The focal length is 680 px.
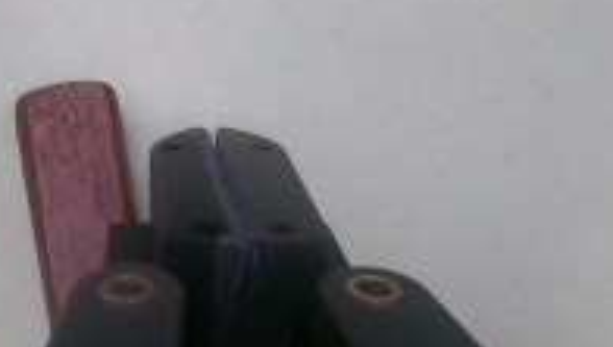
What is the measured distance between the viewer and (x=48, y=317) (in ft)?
0.31

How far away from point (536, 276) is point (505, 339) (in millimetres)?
12

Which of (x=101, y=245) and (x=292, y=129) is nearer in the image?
(x=101, y=245)

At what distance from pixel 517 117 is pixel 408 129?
20mm

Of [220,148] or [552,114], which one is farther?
[552,114]

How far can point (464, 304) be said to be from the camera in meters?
0.11

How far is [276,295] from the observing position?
0.08m

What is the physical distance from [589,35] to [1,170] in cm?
10.5

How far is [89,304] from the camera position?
0.07m

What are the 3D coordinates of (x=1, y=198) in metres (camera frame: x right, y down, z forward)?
(-0.047, 0.003, 0.099)

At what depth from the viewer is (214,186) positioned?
9.1 cm

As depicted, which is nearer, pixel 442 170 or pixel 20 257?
pixel 20 257

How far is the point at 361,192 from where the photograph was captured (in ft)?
0.38

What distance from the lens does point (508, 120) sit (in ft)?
0.41

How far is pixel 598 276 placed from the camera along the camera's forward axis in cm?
12.2

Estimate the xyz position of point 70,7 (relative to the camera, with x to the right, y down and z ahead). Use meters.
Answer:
(-0.039, -0.028, 0.111)

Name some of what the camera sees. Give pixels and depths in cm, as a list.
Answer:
- red-brown wooden handle (76, 186): 9.2 cm

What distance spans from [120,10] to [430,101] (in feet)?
0.18
